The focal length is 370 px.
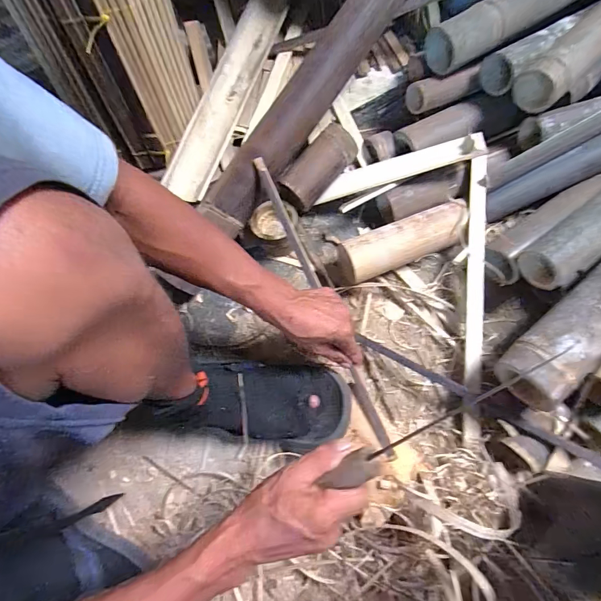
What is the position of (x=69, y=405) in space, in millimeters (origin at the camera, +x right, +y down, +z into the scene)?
(-154, 70, 261)

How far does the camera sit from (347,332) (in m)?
0.48

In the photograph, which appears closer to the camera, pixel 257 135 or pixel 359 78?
pixel 257 135

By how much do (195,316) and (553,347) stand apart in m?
0.52

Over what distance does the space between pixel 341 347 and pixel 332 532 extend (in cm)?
22.0

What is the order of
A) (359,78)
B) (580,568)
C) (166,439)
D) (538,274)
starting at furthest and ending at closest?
(359,78), (166,439), (538,274), (580,568)

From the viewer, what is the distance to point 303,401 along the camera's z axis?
534mm

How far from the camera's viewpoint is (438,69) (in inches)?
24.59

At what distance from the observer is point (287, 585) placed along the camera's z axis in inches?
20.46

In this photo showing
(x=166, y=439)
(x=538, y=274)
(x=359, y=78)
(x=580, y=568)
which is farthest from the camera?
(x=359, y=78)

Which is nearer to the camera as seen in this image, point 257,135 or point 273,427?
point 273,427

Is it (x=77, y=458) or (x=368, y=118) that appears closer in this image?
(x=77, y=458)

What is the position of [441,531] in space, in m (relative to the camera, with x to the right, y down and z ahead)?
(0.167, 0.271, 0.435)

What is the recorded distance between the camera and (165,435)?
1.915 feet

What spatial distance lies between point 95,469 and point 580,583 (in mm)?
627

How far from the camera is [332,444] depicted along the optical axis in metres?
0.36

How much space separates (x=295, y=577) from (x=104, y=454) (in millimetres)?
327

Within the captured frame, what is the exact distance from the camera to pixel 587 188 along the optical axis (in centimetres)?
57.9

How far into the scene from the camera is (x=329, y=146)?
599 mm

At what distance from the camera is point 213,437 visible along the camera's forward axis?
1.896 ft

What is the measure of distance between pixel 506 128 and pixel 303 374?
552 mm

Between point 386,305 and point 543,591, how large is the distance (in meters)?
0.40

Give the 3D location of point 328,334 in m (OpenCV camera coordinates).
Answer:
(0.038, 0.042, 0.478)
